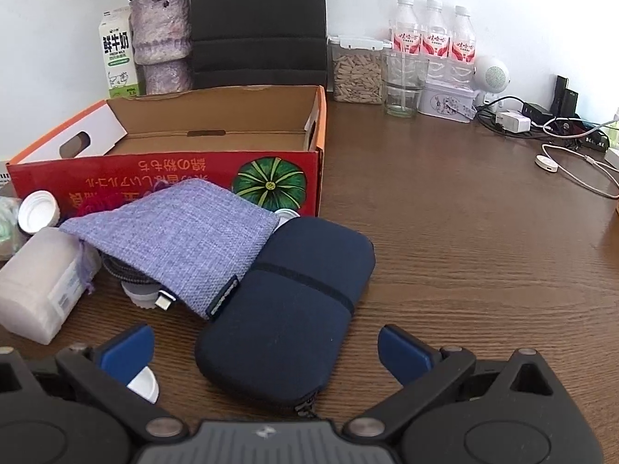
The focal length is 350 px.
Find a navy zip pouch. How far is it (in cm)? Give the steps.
Location: (290, 309)
Endpoints: (234, 289), (346, 334)
Size in the image = √((346 - 234)² + (334 - 289)²) = 121 px
Physical size ≈ 6.9 cm
Depth = focal length × physical size / size in the image = 350 × 6.9 / 121 = 20.0 cm
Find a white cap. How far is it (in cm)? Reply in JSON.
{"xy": [144, 385], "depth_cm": 17.1}
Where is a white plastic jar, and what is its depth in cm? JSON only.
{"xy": [35, 285], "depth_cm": 19.2}
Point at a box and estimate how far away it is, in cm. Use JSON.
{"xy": [174, 174], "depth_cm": 26.9}
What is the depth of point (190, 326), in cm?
21.6
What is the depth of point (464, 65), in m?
0.546
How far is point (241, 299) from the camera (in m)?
0.191
